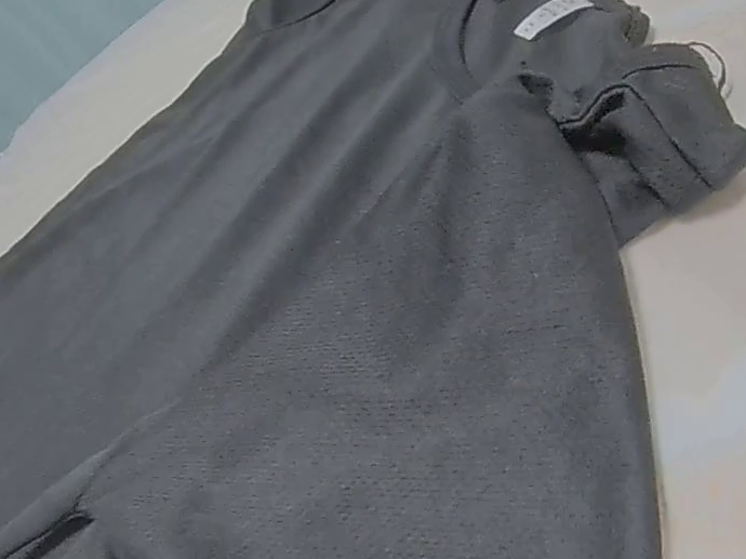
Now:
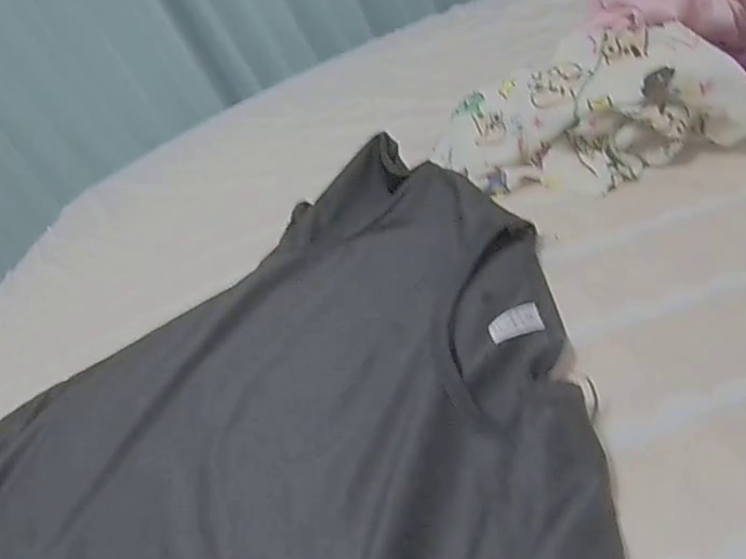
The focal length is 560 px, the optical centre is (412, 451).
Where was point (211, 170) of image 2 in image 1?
[155, 37]
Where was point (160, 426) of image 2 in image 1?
[78, 281]
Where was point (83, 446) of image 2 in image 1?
[2, 332]
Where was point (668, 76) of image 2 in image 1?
out of view
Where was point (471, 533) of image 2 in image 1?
[516, 294]
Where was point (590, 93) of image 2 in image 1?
out of view
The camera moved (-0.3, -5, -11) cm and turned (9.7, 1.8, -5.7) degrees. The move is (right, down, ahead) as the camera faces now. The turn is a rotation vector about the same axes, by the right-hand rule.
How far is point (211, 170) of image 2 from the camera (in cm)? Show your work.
Same point in image 1: (155, 37)
Lens distortion: too large to triangulate
Depth by eye ≈ 86.5 cm
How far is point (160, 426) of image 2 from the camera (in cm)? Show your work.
Same point in image 1: (78, 281)
Lens distortion: too large to triangulate
Depth by eye ≈ 40.9 cm
